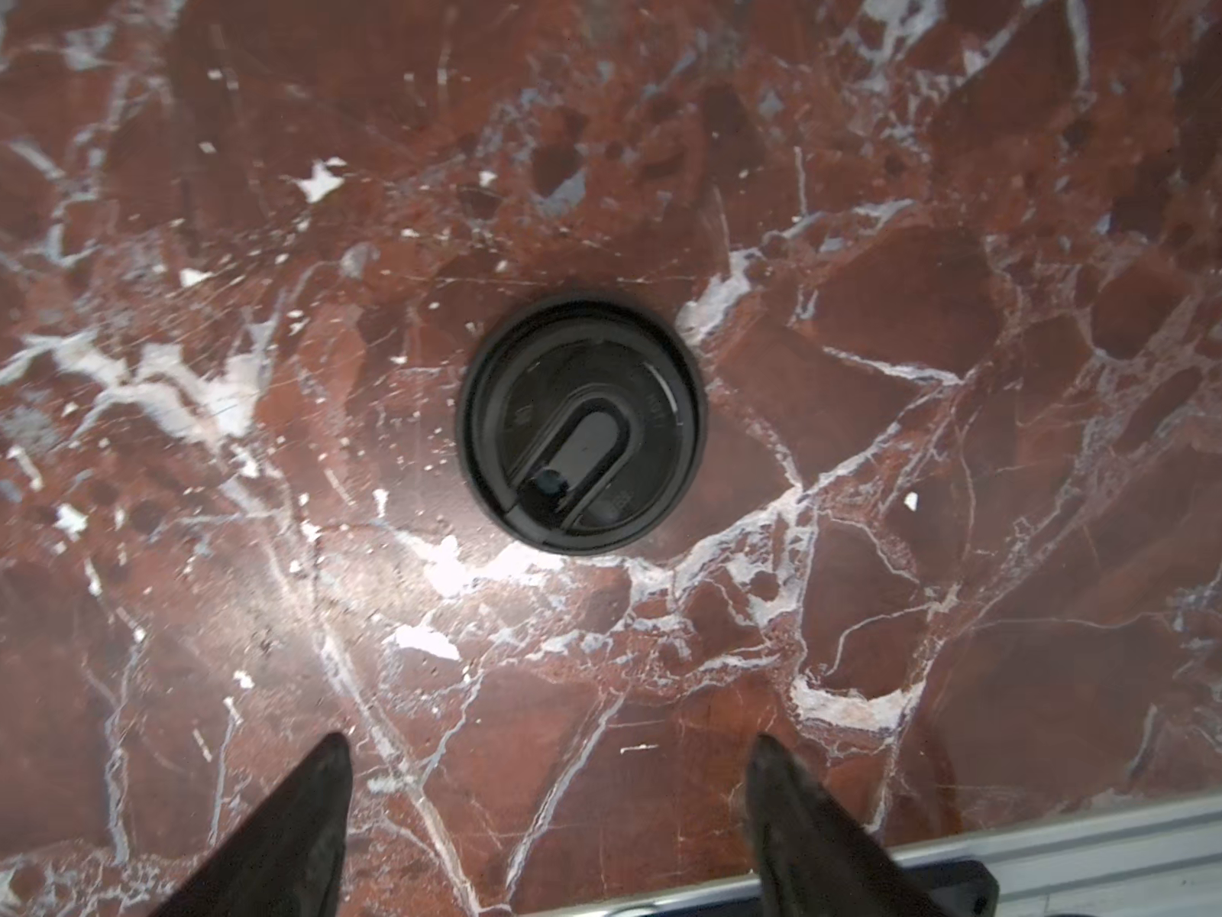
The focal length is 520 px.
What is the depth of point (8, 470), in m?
0.18
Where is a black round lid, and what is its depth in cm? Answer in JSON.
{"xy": [579, 425], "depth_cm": 17.1}
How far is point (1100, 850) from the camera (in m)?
0.27
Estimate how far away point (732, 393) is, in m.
0.19
